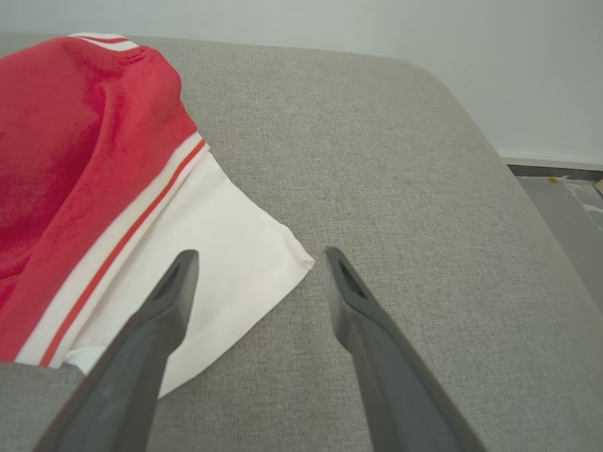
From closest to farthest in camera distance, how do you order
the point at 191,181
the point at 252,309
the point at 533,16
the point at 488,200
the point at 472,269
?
the point at 252,309 → the point at 191,181 → the point at 472,269 → the point at 488,200 → the point at 533,16

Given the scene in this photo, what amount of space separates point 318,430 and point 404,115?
290mm

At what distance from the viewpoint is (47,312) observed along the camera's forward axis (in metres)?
0.123

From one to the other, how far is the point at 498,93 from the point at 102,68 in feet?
2.471

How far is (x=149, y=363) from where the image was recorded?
0.066m

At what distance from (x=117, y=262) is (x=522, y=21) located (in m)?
0.745

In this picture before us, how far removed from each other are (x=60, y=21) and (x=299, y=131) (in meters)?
0.477

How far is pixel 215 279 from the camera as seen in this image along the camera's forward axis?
0.549ft

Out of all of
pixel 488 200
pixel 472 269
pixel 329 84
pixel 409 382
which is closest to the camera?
pixel 409 382

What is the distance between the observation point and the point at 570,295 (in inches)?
9.09

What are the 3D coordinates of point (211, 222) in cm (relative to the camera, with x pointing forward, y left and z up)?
(18.5, 5.5, 0.2)

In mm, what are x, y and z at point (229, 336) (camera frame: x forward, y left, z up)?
(154, 37, -58)

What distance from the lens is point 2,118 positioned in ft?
0.407

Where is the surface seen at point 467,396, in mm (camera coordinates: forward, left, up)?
(165, -89, -91)

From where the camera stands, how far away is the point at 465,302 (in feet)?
0.658

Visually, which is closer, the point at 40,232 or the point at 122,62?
the point at 40,232

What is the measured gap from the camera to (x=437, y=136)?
12.35 inches

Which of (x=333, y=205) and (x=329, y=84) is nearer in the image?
(x=333, y=205)

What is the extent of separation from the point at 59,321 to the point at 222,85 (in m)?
0.237

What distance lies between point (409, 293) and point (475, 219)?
100mm

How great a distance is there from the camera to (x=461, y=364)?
0.175 m

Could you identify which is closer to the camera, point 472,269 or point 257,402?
point 257,402

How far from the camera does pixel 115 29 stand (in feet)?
1.556
